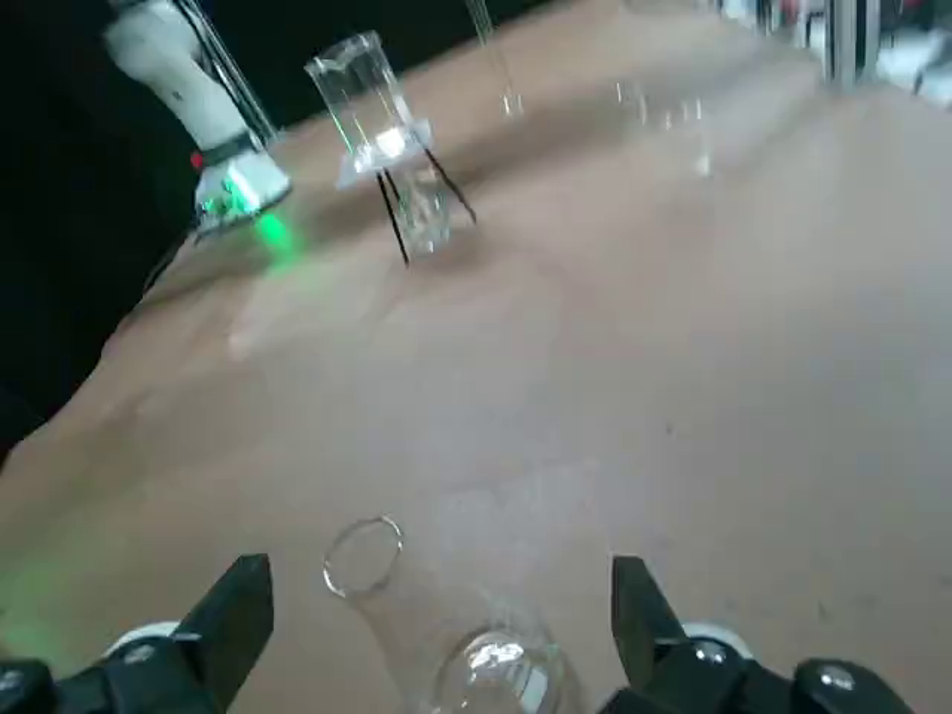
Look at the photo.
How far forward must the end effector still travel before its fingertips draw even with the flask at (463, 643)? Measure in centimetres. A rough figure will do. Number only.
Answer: 17
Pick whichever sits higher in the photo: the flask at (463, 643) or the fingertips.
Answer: the fingertips
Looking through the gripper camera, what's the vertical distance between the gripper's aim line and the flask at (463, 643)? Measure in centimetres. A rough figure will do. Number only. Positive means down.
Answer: 14
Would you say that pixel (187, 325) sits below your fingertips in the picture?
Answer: no
